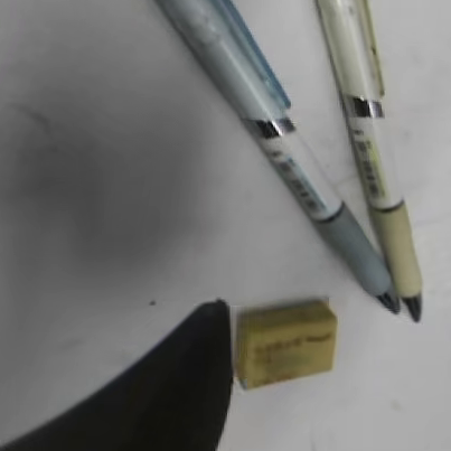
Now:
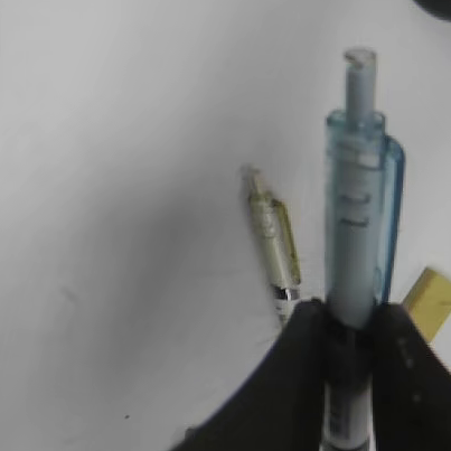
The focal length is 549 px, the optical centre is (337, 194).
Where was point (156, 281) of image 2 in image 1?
[169, 85]
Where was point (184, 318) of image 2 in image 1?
[216, 148]
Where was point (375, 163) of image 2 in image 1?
moved
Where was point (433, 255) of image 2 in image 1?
out of view
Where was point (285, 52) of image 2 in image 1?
out of view
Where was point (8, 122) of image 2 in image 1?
out of view
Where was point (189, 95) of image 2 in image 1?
out of view
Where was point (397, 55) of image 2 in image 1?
out of view
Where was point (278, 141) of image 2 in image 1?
out of view
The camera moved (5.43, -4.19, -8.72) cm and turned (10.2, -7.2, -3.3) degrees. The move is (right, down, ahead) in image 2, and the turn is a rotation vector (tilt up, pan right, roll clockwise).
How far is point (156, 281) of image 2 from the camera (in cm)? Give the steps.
Match in image 1: (169, 85)
Lens distortion: small
With the camera's turn undone = (169, 85) rotated by (-10.2, 7.2, 3.3) degrees = (248, 179)
Parallax in y = 179 - 281 = -102 px
Pixels from centre = 179 - 194 = -15 px
Depth = (focal length × move down - pixels from centre × move ahead) / parallax = (549 × (-4.19) - (-15) × (-8.72)) / (-102) = (-2300.31 - 130.8) / (-102) = -2431.11 / (-102) = 23.8 cm
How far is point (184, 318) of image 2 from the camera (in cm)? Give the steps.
Match in image 1: (216, 148)
Lens distortion: small
With the camera's turn undone = (216, 148) rotated by (-10.2, 7.2, 3.3) degrees = (287, 241)
Parallax in x = 287 - 184 = 103 px
Pixels from centre = 287 - 337 = -50 px
Depth = (focal length × move right - pixels from centre × move ahead) / parallax = (549 × 5.43 - (-50) × (-8.72)) / 103 = (2981.07 - 436) / 103 = 2545.07 / 103 = 24.7 cm
